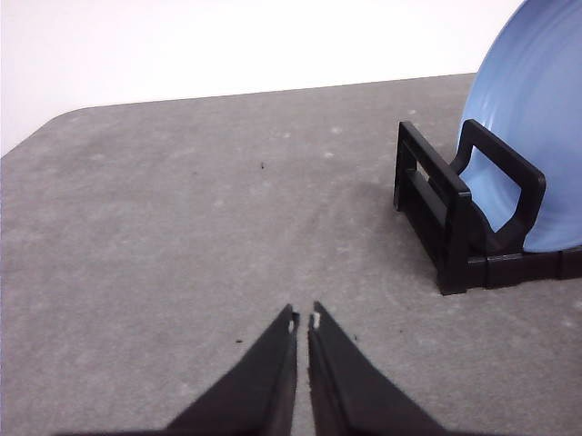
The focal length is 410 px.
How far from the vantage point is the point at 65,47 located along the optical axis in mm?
645

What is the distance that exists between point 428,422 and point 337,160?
1.341 ft

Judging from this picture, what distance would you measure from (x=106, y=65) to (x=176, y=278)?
0.500 m

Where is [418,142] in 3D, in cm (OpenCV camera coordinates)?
(8.5, -5.5, 30.3)

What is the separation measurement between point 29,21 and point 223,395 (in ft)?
2.463

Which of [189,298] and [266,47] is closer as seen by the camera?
[189,298]

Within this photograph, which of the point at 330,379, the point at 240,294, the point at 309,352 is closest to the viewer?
the point at 330,379

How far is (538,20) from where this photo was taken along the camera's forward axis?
1.057 ft

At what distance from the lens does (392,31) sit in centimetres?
65.1

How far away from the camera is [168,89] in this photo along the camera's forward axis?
68.5cm

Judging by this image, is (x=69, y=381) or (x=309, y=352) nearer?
(x=309, y=352)

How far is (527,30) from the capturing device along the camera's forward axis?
33.0cm

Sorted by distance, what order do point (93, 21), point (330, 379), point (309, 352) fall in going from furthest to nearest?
point (93, 21) → point (309, 352) → point (330, 379)

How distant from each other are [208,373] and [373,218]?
19.2 centimetres

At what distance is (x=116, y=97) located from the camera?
0.688m

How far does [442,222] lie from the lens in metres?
0.280

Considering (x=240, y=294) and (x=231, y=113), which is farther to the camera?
(x=231, y=113)

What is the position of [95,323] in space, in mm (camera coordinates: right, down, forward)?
(-140, 72, 282)

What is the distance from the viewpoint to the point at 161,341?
0.264 m

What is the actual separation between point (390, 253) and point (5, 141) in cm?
71.2

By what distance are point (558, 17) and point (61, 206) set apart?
474 millimetres

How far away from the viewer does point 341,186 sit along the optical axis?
415 mm

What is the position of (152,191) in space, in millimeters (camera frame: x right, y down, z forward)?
(-159, -28, 436)
